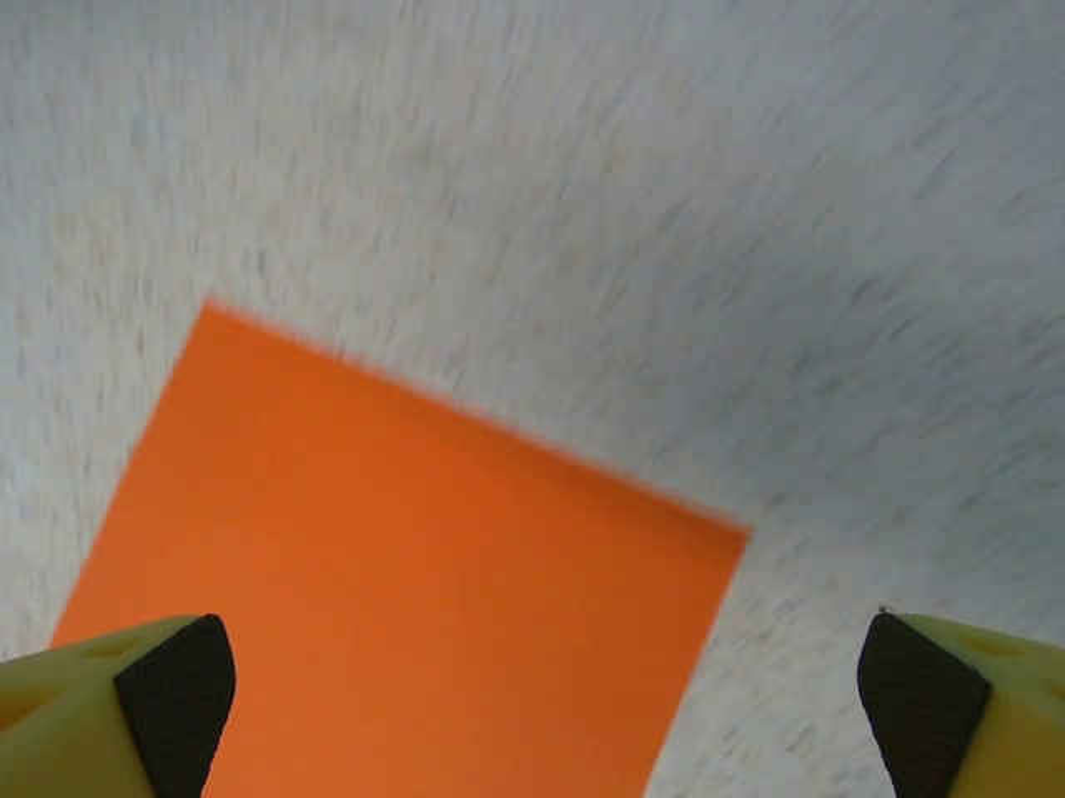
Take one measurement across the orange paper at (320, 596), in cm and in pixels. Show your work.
True size ≈ 19.6 cm
Endpoints: (110, 508), (662, 741)
Apparent size = √((662 - 110)² + (741 - 508)²) = 599 px
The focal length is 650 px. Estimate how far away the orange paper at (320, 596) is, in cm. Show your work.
Distance from the camera = focal length × true size / apparent size = 650 × 19.6 / 599 = 21.3 cm
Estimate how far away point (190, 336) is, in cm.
22.3
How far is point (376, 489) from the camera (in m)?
0.21
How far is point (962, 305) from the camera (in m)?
0.19
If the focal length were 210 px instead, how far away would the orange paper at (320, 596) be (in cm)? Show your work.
Distance from the camera = focal length × true size / apparent size = 210 × 19.6 / 599 = 6.9 cm
